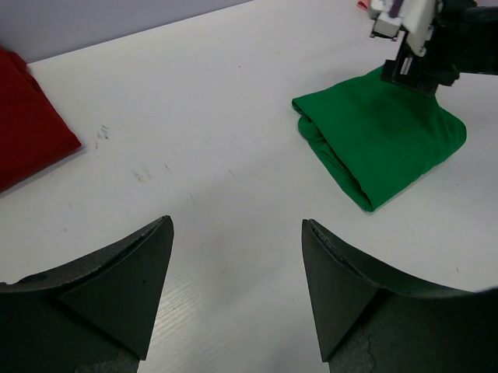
Relative to the gripper, the green cloth located at [377, 134] is on the right.
For the fingertips to be even with the green cloth located at [377, 134], the arm must advance 10.7 inches.
